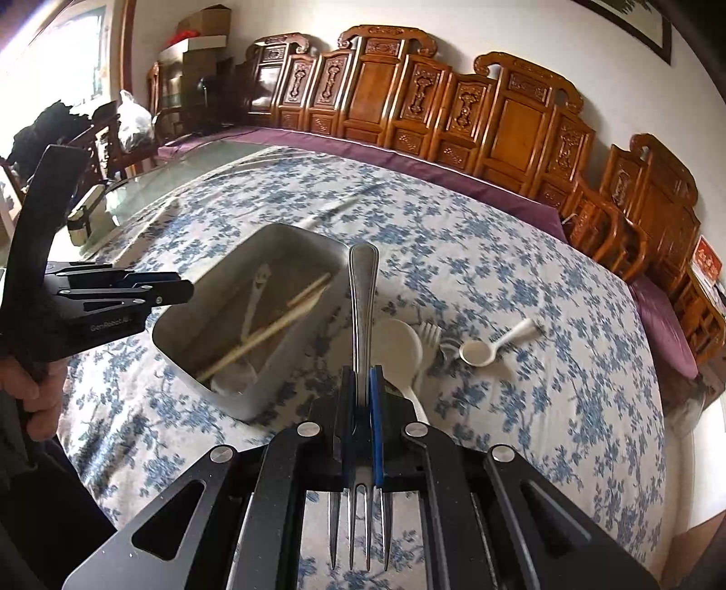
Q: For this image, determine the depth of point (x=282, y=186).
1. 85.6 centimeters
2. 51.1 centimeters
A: 2
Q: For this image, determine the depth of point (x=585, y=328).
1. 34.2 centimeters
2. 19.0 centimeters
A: 1
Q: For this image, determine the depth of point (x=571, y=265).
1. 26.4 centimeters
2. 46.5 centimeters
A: 2
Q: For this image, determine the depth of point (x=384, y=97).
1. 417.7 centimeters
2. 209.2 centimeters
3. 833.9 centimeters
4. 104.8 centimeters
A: 4
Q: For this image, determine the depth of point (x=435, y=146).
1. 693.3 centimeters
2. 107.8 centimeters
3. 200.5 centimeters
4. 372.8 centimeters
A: 2
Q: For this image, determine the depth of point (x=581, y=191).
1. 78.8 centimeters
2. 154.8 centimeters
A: 1
